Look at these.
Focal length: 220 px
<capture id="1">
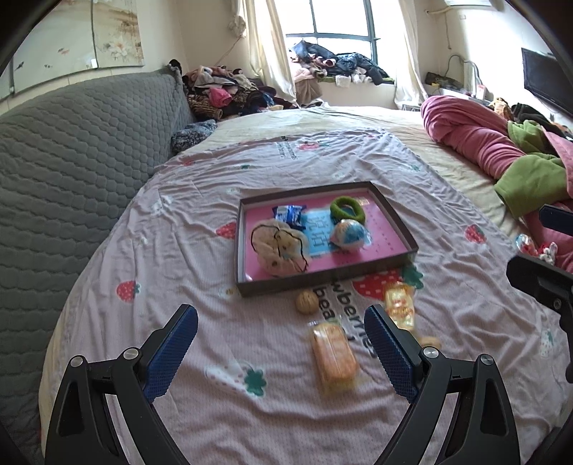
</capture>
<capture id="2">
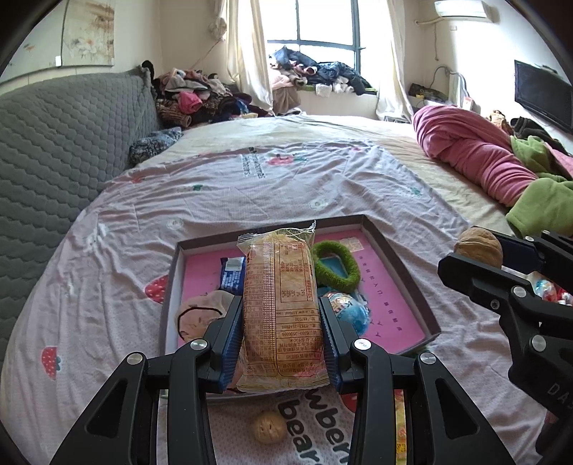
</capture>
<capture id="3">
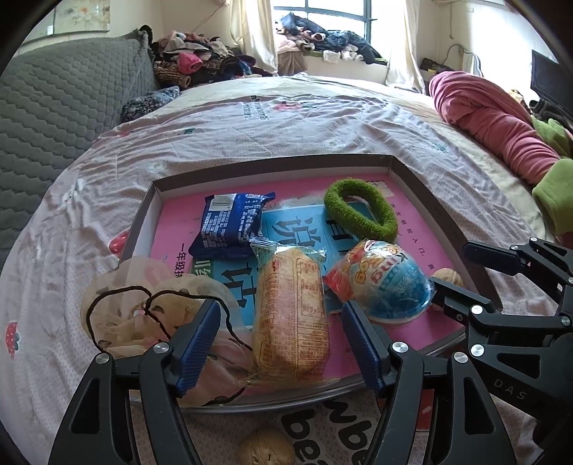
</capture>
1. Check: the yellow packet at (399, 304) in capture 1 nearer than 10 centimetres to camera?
no
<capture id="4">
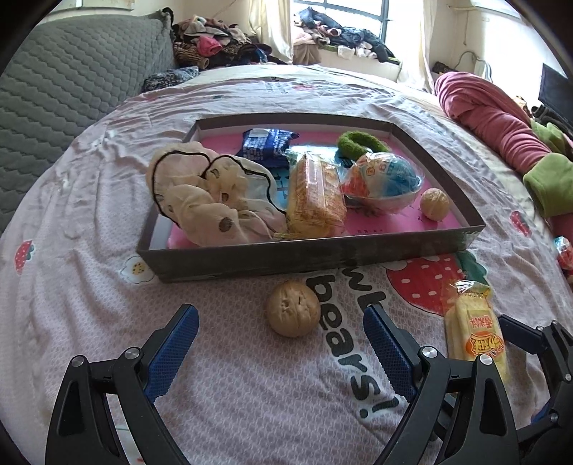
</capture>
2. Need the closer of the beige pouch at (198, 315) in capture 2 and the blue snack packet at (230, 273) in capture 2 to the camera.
Looking at the beige pouch at (198, 315) in capture 2 and the blue snack packet at (230, 273) in capture 2, what sits nearer the lens is the beige pouch.
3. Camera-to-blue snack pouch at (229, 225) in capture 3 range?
In camera coordinates, the blue snack pouch at (229, 225) in capture 3 has a depth of 17.7 centimetres.
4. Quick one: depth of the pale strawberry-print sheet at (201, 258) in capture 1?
The depth of the pale strawberry-print sheet at (201, 258) in capture 1 is 40.6 centimetres.
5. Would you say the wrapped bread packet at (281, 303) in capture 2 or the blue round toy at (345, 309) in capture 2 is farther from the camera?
Ranking the wrapped bread packet at (281, 303) in capture 2 and the blue round toy at (345, 309) in capture 2 by depth, the farther comes out as the blue round toy.
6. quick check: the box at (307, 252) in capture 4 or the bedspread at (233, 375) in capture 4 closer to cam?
Out of the box at (307, 252) in capture 4 and the bedspread at (233, 375) in capture 4, closest to the camera is the bedspread.
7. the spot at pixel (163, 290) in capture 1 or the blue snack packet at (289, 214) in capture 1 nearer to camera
Of the blue snack packet at (289, 214) in capture 1 and the spot at pixel (163, 290) in capture 1, the one nearer the lens is the spot at pixel (163, 290) in capture 1.
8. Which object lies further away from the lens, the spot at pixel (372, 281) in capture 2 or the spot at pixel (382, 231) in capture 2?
Measured from the camera, the farther of the spot at pixel (372, 281) in capture 2 and the spot at pixel (382, 231) in capture 2 is the spot at pixel (382, 231) in capture 2.
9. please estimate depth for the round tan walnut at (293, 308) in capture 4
The photo places the round tan walnut at (293, 308) in capture 4 at a depth of 12.0 centimetres.
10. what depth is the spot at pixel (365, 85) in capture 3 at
From where the picture was taken, the spot at pixel (365, 85) in capture 3 is about 93.7 centimetres away.
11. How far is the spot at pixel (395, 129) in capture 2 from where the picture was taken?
The spot at pixel (395, 129) in capture 2 has a depth from the camera of 107.9 centimetres.
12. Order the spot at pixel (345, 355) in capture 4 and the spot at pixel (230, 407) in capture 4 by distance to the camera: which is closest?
Checking the spot at pixel (345, 355) in capture 4 against the spot at pixel (230, 407) in capture 4, the one with less depth is the spot at pixel (230, 407) in capture 4.
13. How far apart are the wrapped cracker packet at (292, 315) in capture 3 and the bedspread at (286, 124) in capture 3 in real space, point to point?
The vector from the wrapped cracker packet at (292, 315) in capture 3 to the bedspread at (286, 124) in capture 3 has a length of 35.5 centimetres.
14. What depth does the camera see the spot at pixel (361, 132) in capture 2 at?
The distance from the camera to the spot at pixel (361, 132) in capture 2 is 95.6 centimetres.
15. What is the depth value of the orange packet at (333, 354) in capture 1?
The orange packet at (333, 354) in capture 1 is at a depth of 22.5 centimetres.
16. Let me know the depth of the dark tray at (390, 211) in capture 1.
Looking through the camera, the dark tray at (390, 211) in capture 1 is about 40.6 centimetres away.
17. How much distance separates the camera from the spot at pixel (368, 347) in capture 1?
The z-distance from the camera to the spot at pixel (368, 347) in capture 1 is 24.7 centimetres.
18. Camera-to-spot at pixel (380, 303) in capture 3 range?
Measured from the camera, the spot at pixel (380, 303) in capture 3 is 11.2 centimetres away.
